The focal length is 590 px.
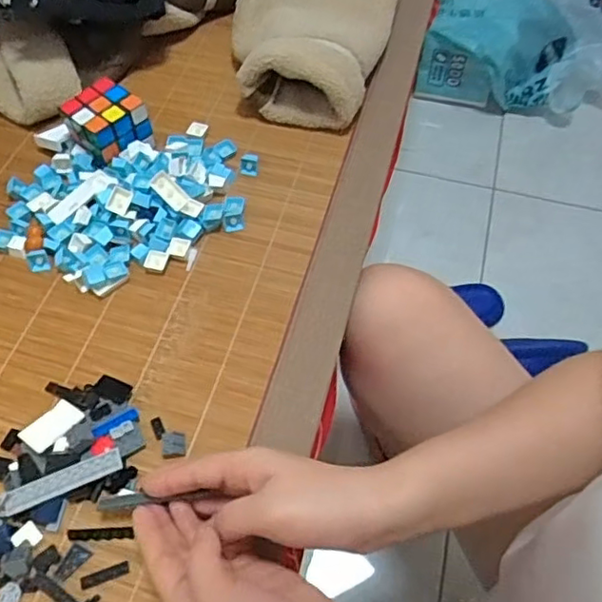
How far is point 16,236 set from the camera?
21.31 inches

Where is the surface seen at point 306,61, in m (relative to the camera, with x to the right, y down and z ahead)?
(0.006, -0.237, 0.570)

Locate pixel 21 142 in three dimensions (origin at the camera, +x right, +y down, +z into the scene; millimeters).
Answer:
(-296, -168, 615)

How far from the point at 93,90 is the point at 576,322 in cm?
91.0

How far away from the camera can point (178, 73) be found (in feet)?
2.237

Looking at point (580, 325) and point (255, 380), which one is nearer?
point (255, 380)

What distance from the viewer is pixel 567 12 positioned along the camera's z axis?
130.9 cm

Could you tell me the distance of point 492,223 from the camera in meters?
1.177

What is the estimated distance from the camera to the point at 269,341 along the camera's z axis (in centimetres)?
49.8

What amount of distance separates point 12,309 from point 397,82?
1.513 ft

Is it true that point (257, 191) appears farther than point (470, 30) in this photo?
No

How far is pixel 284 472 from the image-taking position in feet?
1.163

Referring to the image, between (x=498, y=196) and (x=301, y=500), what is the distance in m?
1.007

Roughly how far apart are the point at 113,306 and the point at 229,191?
157mm

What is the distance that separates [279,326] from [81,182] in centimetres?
25.1

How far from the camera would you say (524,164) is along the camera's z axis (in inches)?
49.39

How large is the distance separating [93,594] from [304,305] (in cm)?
25.8

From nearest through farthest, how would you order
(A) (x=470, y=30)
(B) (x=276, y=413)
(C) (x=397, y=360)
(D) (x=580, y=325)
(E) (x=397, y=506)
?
(E) (x=397, y=506)
(B) (x=276, y=413)
(C) (x=397, y=360)
(D) (x=580, y=325)
(A) (x=470, y=30)

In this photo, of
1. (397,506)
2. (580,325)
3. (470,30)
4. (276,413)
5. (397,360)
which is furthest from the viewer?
(470,30)

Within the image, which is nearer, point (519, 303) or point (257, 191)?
point (257, 191)

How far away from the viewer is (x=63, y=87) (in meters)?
0.623

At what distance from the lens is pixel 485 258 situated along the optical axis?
3.717 ft

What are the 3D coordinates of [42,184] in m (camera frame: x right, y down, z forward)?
(-0.257, -0.116, 0.582)
